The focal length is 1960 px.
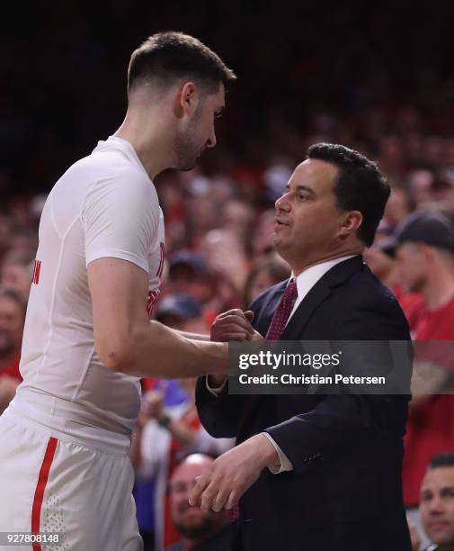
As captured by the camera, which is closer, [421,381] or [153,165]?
[153,165]

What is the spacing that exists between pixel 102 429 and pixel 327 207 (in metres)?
0.99

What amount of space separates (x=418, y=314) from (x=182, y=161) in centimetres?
357

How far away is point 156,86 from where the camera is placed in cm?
505

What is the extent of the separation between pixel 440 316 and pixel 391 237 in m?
2.10

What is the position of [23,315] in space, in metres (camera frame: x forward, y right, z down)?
(9.30, -0.97, 0.19)

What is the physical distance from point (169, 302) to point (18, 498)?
4745 millimetres

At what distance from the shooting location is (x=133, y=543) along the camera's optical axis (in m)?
4.95

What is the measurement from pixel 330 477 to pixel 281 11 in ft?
69.0

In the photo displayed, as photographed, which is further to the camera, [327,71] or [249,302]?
[327,71]

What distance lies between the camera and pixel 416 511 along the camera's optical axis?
7520 mm

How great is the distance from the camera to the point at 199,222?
52.7 ft

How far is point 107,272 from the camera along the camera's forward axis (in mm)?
4336

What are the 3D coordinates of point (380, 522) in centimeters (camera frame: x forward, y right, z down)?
(486, 38, 61)

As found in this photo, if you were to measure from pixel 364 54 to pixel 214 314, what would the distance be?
13.1 meters

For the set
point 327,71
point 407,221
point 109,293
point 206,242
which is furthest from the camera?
point 327,71

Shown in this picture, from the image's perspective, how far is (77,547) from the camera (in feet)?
15.3

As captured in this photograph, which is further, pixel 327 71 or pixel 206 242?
pixel 327 71

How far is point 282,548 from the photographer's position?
492 centimetres

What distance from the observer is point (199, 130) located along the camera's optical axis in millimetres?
5098

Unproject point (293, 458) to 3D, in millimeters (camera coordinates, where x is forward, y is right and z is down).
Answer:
(4586, 156, 429)

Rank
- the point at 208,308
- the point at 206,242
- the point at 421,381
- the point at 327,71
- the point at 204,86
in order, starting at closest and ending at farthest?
the point at 204,86, the point at 421,381, the point at 208,308, the point at 206,242, the point at 327,71

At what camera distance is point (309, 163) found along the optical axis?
18.2ft
